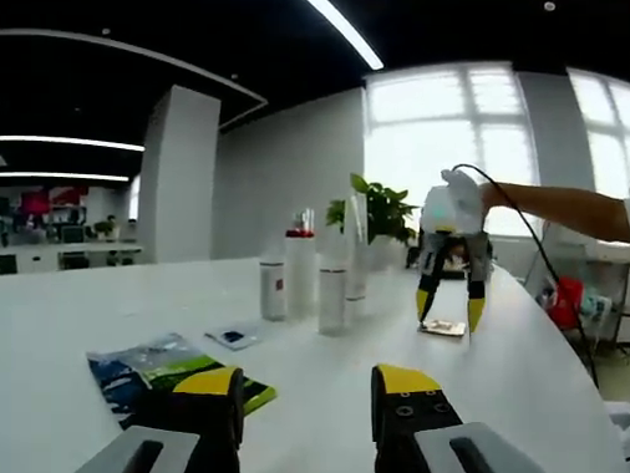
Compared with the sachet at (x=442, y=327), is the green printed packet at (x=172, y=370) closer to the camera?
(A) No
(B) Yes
B
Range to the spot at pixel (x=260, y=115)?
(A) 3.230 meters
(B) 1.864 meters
A
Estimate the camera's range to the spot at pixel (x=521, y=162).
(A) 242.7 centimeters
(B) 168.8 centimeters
B
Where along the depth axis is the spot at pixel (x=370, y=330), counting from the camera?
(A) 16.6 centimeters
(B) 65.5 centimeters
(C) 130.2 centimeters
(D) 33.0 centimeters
D
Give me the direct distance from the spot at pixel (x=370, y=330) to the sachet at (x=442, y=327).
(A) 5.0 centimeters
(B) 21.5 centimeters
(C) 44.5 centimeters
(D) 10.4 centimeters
D
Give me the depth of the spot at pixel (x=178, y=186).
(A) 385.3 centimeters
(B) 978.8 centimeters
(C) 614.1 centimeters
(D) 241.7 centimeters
D
